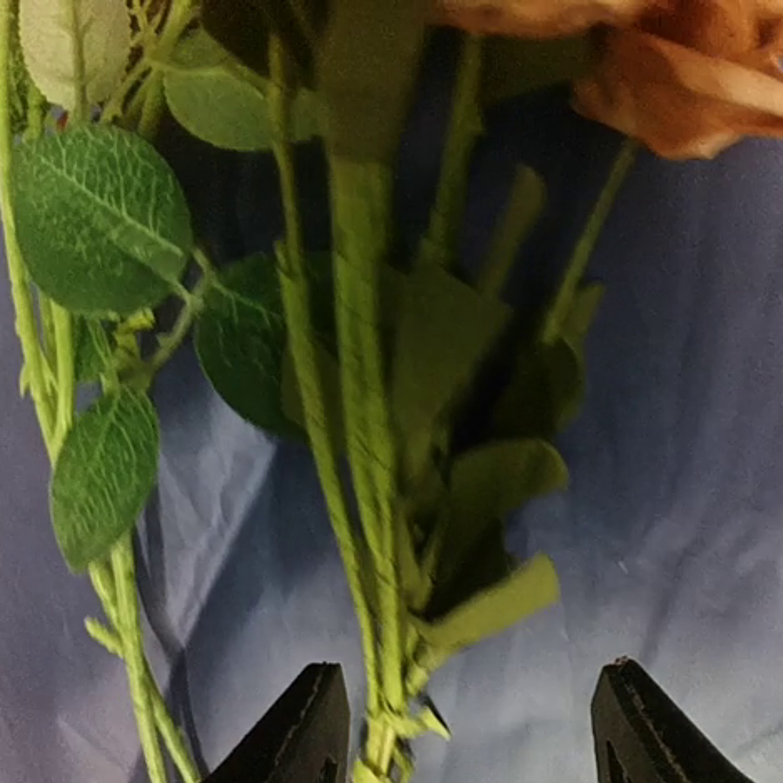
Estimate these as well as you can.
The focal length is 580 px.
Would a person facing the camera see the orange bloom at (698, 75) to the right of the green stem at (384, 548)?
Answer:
no
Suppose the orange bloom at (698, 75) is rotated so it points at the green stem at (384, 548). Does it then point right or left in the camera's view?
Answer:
left
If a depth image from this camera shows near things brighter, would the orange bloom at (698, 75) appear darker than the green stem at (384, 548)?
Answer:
no
